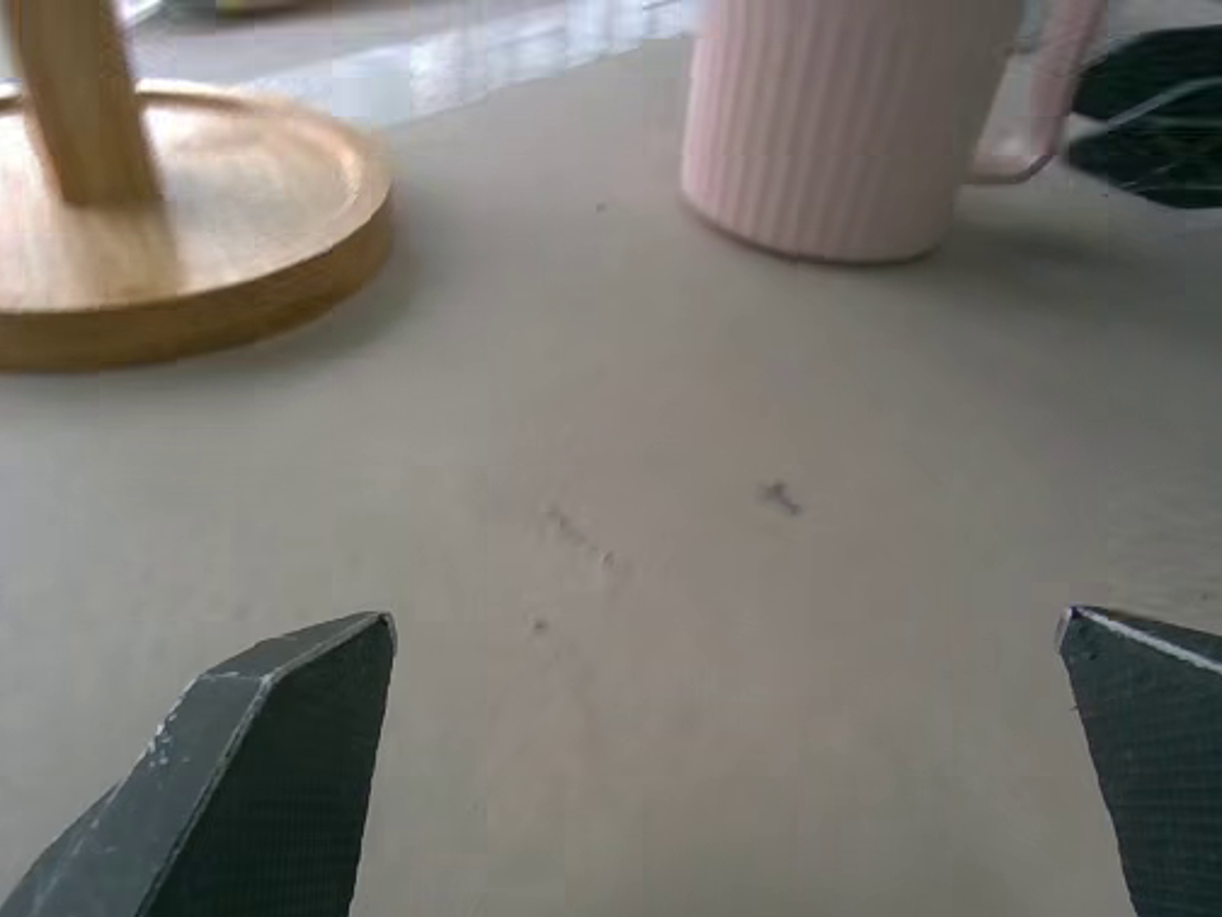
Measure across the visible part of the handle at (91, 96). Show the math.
Real size ≈ 2.2 cm
Opposite edges: (28, 113), (133, 86)
Size in pixels = √((133 − 28)² + (113 − 86)²) = 108 px
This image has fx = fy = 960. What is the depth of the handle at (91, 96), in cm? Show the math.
Depth = focal length × real size ÷ size in pixels = 960 × 2.2 ÷ 108 = 19.6 cm
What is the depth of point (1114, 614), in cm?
9.5
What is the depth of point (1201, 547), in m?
0.18
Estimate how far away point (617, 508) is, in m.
0.18
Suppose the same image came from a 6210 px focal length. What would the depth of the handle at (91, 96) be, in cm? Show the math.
Depth = focal length × real size ÷ size in pixels = 6210 × 2.2 ÷ 108 = 126.5 cm
